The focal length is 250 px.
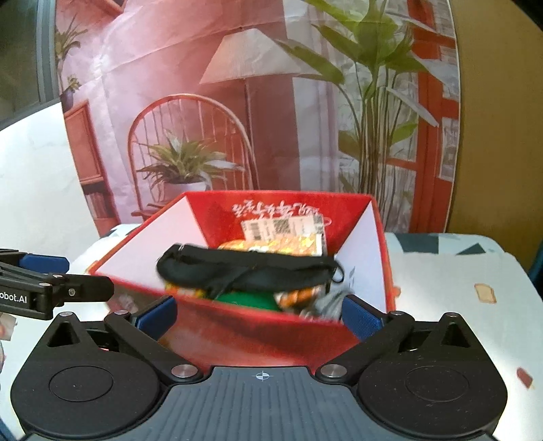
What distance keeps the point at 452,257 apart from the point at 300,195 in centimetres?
32.0

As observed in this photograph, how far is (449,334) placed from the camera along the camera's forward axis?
2.69 inches

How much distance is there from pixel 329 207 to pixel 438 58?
45.7 cm

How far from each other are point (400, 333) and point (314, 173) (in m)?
0.56

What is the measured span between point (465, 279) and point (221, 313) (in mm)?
402

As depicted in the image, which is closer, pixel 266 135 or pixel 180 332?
pixel 180 332

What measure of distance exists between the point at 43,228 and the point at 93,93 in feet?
2.34

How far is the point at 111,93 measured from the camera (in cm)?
60.4

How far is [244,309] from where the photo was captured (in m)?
0.18

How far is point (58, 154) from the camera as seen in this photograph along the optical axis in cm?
86.3

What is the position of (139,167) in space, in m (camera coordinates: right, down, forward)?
(-0.379, -0.218, 0.725)

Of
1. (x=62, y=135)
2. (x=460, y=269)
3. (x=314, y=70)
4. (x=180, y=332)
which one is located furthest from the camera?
(x=62, y=135)

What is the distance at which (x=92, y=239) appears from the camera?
109.3 centimetres

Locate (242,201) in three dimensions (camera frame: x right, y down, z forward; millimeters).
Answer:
(-27, -55, 397)

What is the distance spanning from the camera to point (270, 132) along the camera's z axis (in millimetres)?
571

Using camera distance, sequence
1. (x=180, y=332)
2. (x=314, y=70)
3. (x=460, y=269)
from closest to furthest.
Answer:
(x=180, y=332), (x=460, y=269), (x=314, y=70)

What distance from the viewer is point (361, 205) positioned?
338 millimetres

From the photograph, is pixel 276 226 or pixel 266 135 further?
pixel 266 135

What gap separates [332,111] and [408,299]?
41.9 centimetres

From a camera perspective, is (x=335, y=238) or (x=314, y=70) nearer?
(x=335, y=238)

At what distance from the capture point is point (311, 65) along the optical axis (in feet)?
1.50

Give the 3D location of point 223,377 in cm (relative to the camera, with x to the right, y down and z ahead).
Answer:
(-0.9, 3.5, 5.6)

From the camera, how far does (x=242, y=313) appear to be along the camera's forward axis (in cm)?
17.9
